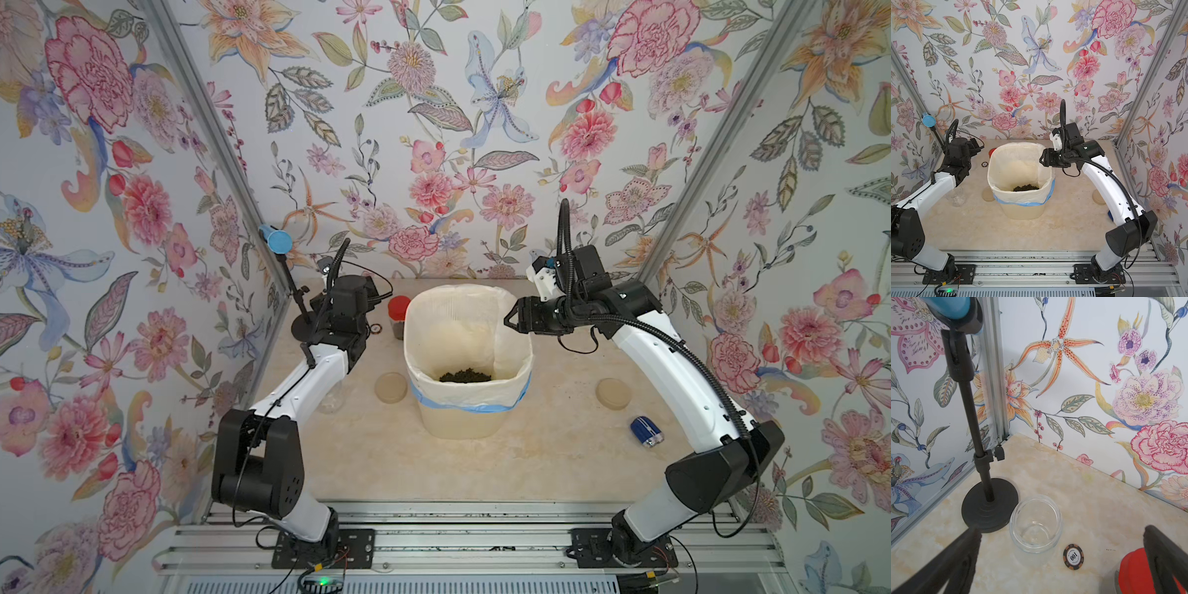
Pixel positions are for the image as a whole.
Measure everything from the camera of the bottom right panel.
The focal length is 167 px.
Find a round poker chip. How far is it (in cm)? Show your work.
Position in the image: (1073, 556)
Endpoints: (1063, 558), (1084, 555)
Span in pixels = √((1084 − 1063)² + (558 − 555)²) = 21 px
Physical span ≈ 4.0 cm
Depth = focal length × physical span ÷ span in pixels = 167 × 4.0 ÷ 21 = 31.8 cm
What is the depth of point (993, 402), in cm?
46.6
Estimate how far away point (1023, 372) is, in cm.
41.4
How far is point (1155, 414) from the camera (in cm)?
33.3
